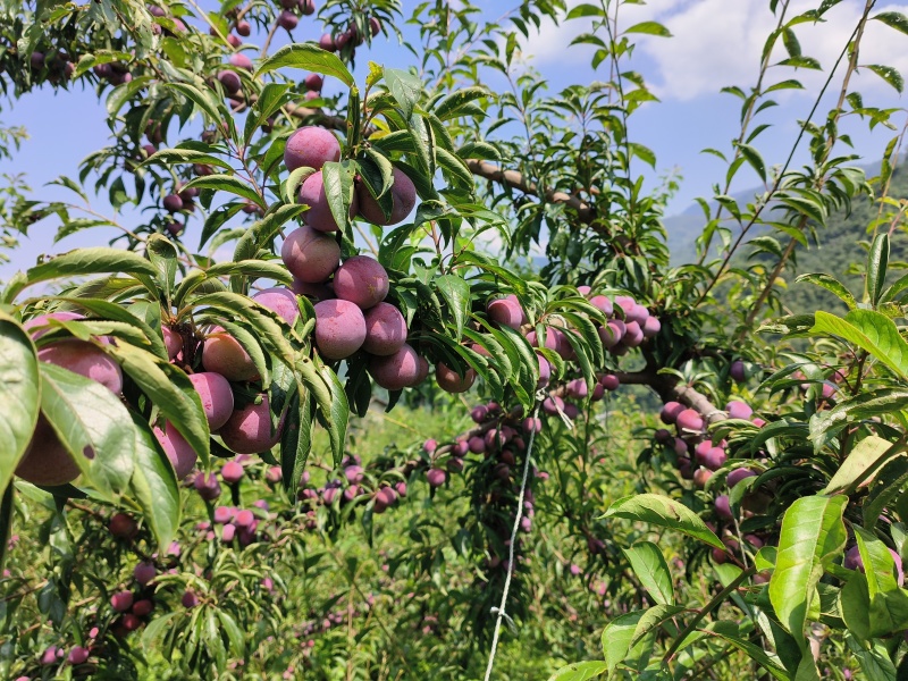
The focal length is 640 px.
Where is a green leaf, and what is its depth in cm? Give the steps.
Pixel: (805, 556)
Endpoints: (784, 627), (824, 496)
Span in pixels = sqrt((824 - 784)^2 + (627 - 496)^2) = 137 px
True span ≈ 8.7 cm
Distance = focal length * true span / span in pixels = 640 * 8.7 / 137 = 40.6 cm
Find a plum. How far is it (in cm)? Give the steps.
Pixel: (84, 362)
Endpoints: (45, 345), (122, 378)
Span in pixels = sqrt((122 - 45)^2 + (378 - 345)^2) = 84 px
True span ≈ 4.5 cm
Distance = focal length * true span / span in pixels = 640 * 4.5 / 84 = 34.3 cm
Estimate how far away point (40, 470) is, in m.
0.341
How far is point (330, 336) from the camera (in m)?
0.527
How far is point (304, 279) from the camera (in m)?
0.570
